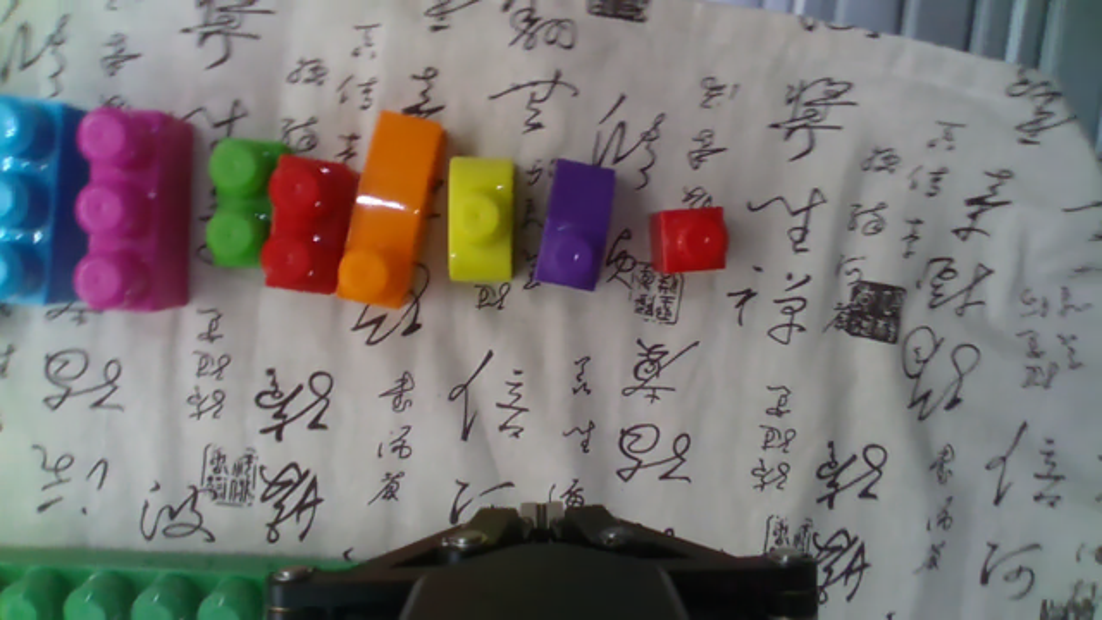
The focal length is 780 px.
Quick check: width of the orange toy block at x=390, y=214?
The orange toy block at x=390, y=214: about 3.3 cm.

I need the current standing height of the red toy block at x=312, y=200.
I'd say 5.5 cm.

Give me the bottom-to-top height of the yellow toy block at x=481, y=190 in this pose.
It stands 5.5 cm high.

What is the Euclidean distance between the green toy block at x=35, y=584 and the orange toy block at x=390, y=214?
The distance is about 24.5 cm.

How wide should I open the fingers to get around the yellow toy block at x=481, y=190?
The yellow toy block at x=481, y=190: about 3.0 cm.

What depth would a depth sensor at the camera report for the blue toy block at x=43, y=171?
Close to 36.2 cm.

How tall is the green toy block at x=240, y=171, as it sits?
It's 3.7 cm tall.

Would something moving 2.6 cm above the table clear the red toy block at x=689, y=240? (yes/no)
No.

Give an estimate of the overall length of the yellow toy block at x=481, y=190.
Around 6.0 cm long.

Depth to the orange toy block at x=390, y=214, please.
Looks like 37.0 cm.

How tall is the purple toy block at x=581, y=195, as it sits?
I'd say 5.5 cm.

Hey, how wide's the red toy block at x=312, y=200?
3.3 cm or so.

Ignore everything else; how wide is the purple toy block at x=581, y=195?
It's about 3.0 cm across.

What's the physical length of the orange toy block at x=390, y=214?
Approximately 9.6 cm.

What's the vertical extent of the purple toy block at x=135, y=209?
I'd say 5.5 cm.

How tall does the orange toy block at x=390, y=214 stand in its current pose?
Its top is 5.5 cm up.

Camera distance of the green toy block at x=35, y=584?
Depth: 37.2 cm.

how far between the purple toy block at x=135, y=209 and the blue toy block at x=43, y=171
Just about 5.2 cm.

